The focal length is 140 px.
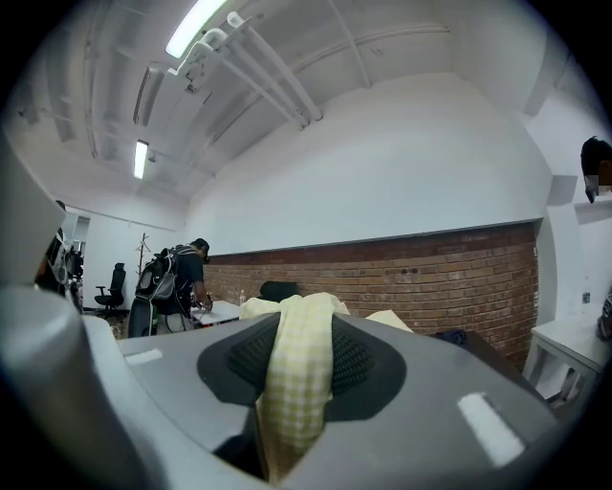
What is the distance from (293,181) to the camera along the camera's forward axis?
137.8cm

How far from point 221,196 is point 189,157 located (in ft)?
3.85

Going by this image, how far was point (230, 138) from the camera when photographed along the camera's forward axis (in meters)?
1.81

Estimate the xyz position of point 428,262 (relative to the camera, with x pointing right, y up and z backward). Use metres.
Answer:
(0.821, -0.135, -0.791)

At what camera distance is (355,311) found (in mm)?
1007

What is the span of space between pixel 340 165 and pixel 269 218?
0.87m

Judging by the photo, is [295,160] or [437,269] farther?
[295,160]

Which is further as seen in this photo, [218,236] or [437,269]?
[218,236]

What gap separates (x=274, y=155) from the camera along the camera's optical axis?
1.61 metres

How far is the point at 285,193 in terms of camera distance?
1406mm

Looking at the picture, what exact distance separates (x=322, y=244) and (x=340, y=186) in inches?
19.41

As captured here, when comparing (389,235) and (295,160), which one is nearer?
(389,235)

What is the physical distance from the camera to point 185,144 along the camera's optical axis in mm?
1786

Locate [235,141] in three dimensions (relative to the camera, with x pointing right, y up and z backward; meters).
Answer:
(-1.112, 1.602, -1.871)

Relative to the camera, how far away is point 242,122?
5.174 feet

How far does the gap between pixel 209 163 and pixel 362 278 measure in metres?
3.14

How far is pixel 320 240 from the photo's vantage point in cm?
113.5
